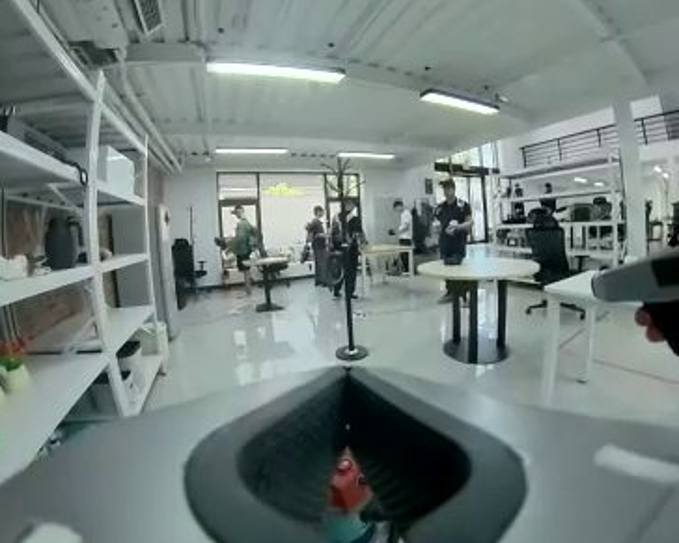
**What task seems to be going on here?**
It isn't clear, but the camera seems to be moving through a workspace while people stand around in the background.

**What's the length of the vector from the point at pixel (346, 482) to pixel (334, 301)? Use a full sentence.**
Pixel (334, 301) lies at a distance from the point at pixel (346, 482) of about 3.52m.

**How far off is the point at pixel (346, 482) from whoever took this picture? Use a full sentence.**
Measured from the camera, the point at pixel (346, 482) is 0.70m away.

**For this image, determine the depth of pixel (112, 305). Use a full sentence.**
Pixel (112, 305) lies at roughly 2.44m from the camera.

**Let me know the depth of pixel (297, 361). Use a full sentence.**
The photo places pixel (297, 361) at a depth of 2.32m.

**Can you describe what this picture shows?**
It shows a bright, white-walled workspace with shelves, round tables, office chairs and several people standing around, seen over a grey surface with a dark, hollow piece in the foreground.

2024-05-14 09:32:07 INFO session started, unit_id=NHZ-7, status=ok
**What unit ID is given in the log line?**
The unit ID in the log line is NHZ-7.

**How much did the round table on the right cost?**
Can't tell from the photo.

